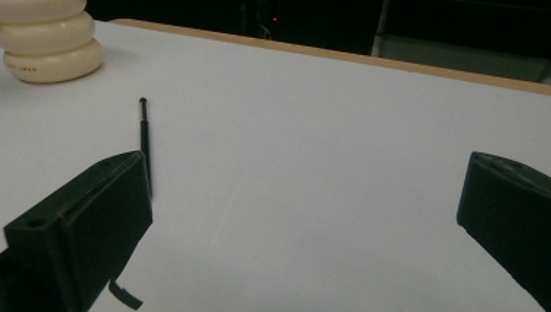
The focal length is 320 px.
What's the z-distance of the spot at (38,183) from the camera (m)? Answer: Maybe 0.224 m.
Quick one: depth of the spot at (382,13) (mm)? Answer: 1480 mm.
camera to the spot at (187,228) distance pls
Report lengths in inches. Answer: I'd say 7.6 in.
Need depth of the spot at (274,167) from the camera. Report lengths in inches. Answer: Looks like 9.5 in.
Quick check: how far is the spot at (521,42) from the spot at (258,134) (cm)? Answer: I get 158.1 cm.
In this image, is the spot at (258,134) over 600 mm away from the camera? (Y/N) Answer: N
